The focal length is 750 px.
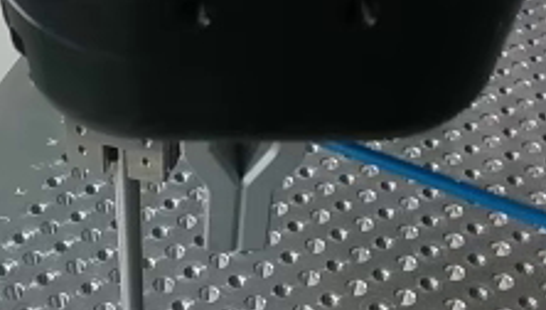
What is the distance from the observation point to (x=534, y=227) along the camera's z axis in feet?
1.201

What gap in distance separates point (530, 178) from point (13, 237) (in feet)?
0.838

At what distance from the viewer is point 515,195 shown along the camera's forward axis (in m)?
0.383

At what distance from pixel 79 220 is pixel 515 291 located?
0.639 ft

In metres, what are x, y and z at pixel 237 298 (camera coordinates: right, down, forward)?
(-0.015, 0.061, 0.314)

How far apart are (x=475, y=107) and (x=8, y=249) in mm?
268

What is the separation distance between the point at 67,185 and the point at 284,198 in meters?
0.106

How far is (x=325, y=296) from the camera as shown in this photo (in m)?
0.322

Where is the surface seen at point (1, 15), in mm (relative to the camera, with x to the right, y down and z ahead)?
(-516, -266, 1389)

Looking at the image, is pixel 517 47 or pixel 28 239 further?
pixel 517 47

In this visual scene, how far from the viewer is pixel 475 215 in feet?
1.209

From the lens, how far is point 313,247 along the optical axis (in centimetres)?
34.7

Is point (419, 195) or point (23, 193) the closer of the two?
point (23, 193)

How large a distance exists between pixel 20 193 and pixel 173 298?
0.327 ft

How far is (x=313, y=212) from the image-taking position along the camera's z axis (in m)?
0.361

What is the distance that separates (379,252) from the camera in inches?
13.52

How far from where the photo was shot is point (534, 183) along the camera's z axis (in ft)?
1.285

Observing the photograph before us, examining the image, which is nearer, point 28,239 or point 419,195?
point 28,239

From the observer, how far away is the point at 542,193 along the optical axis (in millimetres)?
387

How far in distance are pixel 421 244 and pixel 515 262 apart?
40 millimetres

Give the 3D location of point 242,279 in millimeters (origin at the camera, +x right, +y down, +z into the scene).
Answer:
(-13, 54, 324)

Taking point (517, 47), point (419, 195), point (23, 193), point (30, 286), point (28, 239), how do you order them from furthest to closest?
point (517, 47) > point (419, 195) > point (23, 193) > point (28, 239) > point (30, 286)

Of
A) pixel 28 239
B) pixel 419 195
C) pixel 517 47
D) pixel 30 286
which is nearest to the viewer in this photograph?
pixel 30 286
